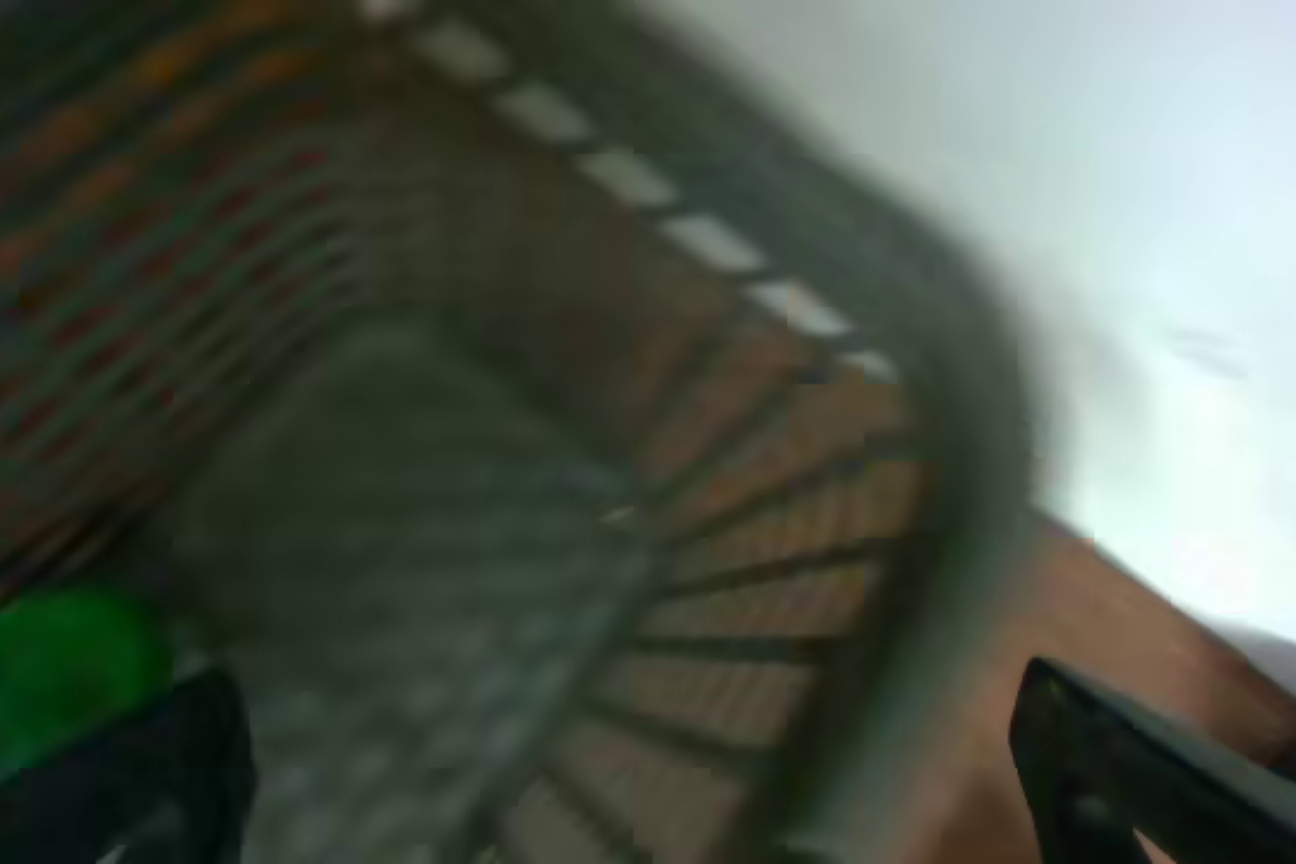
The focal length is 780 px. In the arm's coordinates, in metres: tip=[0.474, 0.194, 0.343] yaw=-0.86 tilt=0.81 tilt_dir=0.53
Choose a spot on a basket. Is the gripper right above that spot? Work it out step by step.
Basket: at (402, 298)
Spot straight below the gripper: (509, 707)
Offset right in the image ≈ -0.073 m
Offset up in the image ≈ 0.205 m
Image right, in the arm's axes = (cos(yaw), sin(yaw)) = (cos(-0.86), sin(-0.86)) = (0.652, -0.758)
Image up, in the arm's axes = (-sin(yaw), cos(yaw)) = (0.758, 0.652)
Move = offset right × image right + offset up × image up = -0.073 × (0.652, -0.758) + 0.205 × (0.758, 0.652) = (0.108, 0.189) m
Goal = tip + move = (0.474, 0.194) + (0.108, 0.189) = (0.582, 0.383) m
Length of the move = √(0.108² + 0.189²) = 0.218 m
Lined up (within 0.02 m)? 0.218 ≥ 0.02, so no
